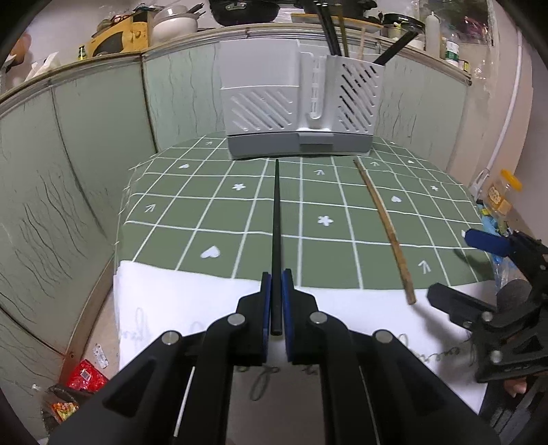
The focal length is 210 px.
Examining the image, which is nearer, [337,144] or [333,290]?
[333,290]

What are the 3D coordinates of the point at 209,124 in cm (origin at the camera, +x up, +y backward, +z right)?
(40.5, -73.0, -25.5)

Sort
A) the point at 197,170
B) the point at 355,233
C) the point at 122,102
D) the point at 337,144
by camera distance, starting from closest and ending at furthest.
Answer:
the point at 355,233, the point at 197,170, the point at 337,144, the point at 122,102

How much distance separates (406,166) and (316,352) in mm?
365

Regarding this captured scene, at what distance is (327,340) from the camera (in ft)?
0.202

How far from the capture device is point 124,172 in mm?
635

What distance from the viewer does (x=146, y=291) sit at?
0.452 ft

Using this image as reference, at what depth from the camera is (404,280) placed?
0.147 m

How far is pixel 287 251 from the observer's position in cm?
17.2

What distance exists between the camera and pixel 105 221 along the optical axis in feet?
1.856

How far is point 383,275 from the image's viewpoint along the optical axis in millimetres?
152

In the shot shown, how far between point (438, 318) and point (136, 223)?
0.302 metres

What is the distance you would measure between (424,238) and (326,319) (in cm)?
18.0

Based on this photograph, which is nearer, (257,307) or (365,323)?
(257,307)

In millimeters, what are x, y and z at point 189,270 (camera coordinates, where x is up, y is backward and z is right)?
(-34, -155, -68)

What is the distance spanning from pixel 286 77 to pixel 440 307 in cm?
30.3

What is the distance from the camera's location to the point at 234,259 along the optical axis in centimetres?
16.5
